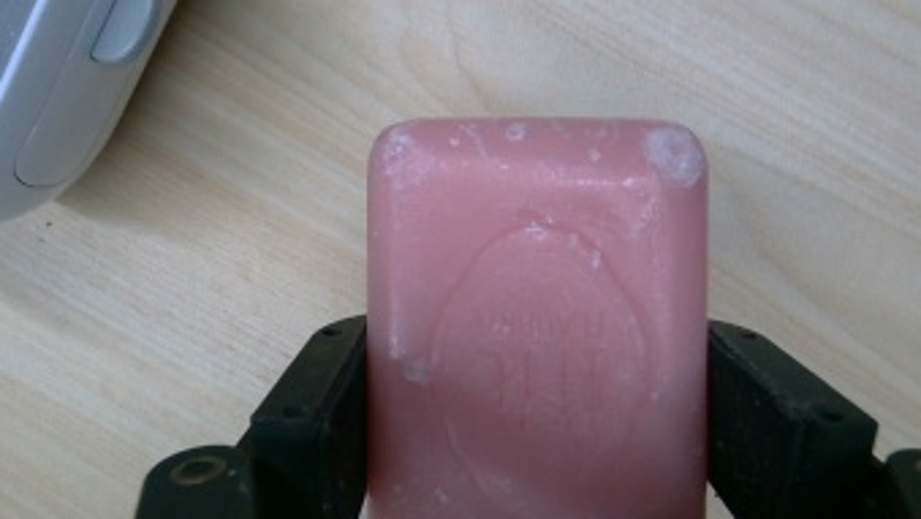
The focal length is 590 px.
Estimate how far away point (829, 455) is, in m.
0.069
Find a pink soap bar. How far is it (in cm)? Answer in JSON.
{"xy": [539, 213], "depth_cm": 8.2}
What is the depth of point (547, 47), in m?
0.155
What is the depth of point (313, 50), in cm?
15.9
